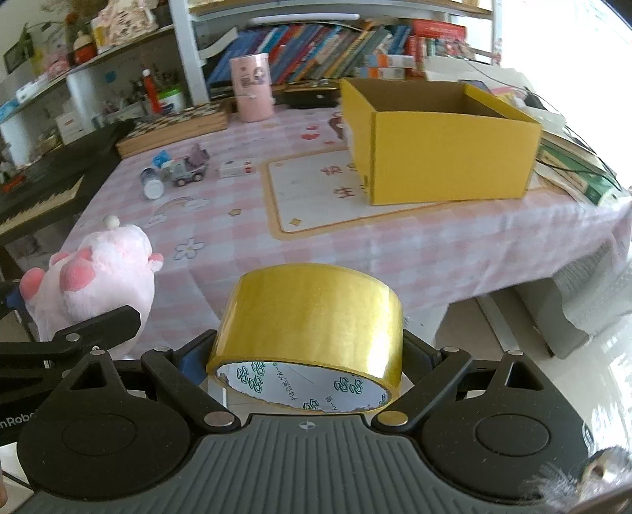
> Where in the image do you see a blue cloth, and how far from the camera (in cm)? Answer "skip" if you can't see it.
skip
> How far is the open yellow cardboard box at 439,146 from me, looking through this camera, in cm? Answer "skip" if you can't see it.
28 cm
